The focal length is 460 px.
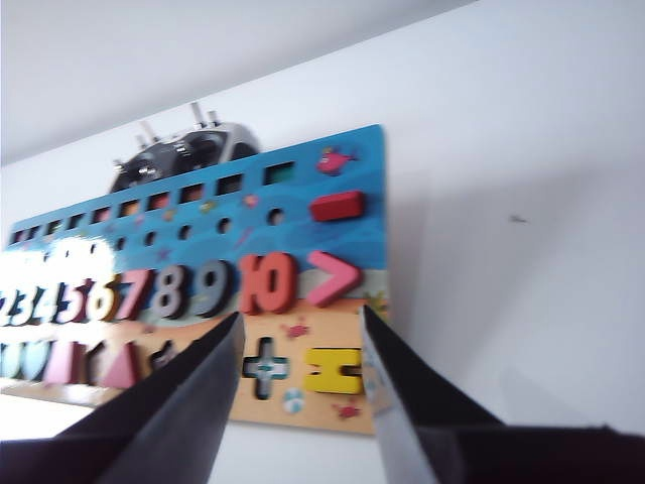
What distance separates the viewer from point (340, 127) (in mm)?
432

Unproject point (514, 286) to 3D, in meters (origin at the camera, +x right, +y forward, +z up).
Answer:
(0.100, 0.247, -0.025)

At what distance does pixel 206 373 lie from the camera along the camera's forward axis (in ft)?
0.29

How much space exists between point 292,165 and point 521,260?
155mm

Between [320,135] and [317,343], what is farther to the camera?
[320,135]

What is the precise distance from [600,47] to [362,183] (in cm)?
21.6

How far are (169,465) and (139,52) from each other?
676 mm

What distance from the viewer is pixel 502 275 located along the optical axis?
0.26 m

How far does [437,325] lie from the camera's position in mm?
254

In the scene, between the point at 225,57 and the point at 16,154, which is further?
the point at 16,154

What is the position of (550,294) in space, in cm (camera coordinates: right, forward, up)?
(11.4, 23.5, -2.8)

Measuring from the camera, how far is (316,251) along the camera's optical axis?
0.27 metres

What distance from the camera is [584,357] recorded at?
8.25 inches

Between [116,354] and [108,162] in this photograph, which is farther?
[108,162]

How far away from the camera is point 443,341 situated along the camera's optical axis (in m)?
0.25

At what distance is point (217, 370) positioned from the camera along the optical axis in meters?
0.10

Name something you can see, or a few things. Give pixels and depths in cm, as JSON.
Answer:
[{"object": "radio controller", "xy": [181, 154], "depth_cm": 41.6}]

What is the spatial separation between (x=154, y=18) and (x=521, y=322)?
0.57m
